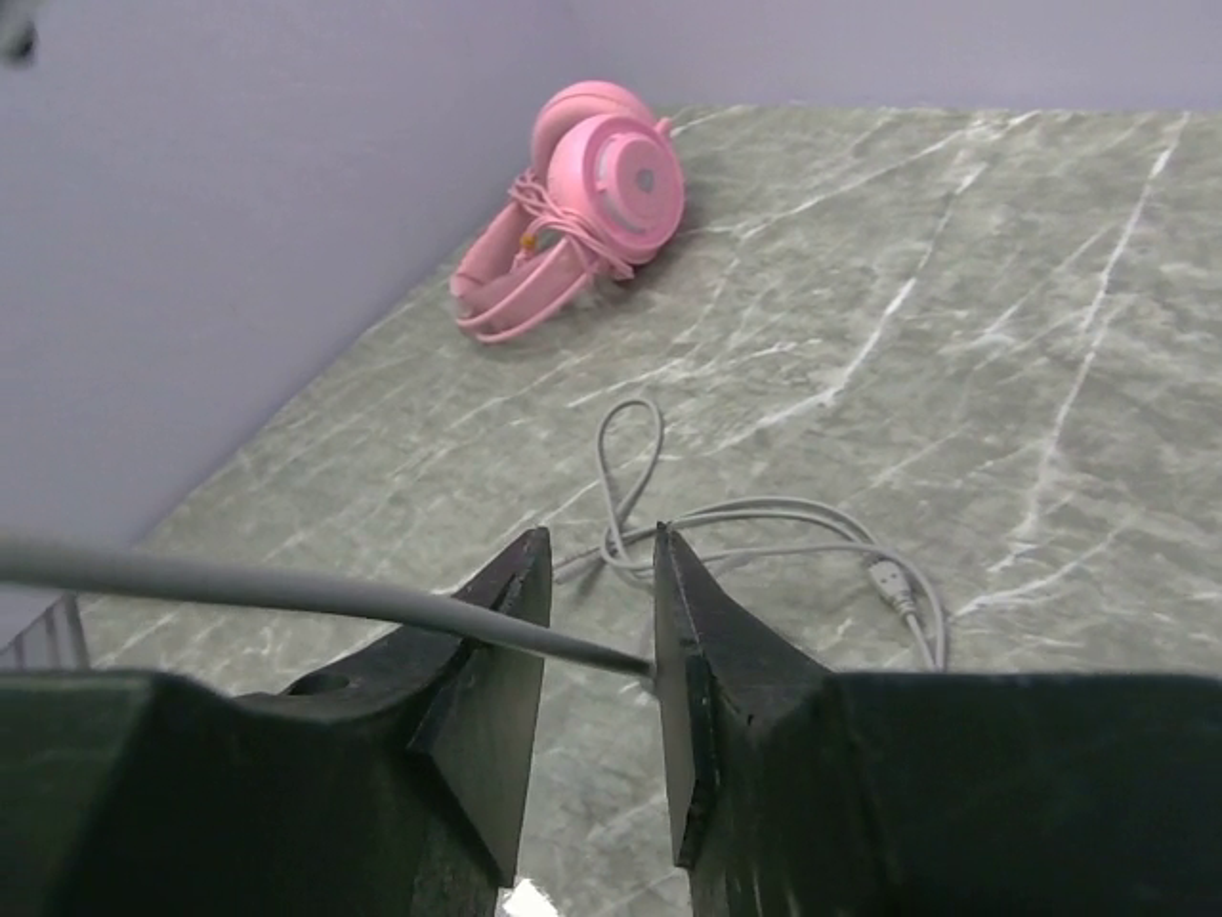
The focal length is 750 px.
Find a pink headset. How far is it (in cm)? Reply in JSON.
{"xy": [600, 186], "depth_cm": 51.4}
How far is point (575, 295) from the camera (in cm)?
53.7
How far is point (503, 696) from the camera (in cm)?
9.8
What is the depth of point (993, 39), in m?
0.484
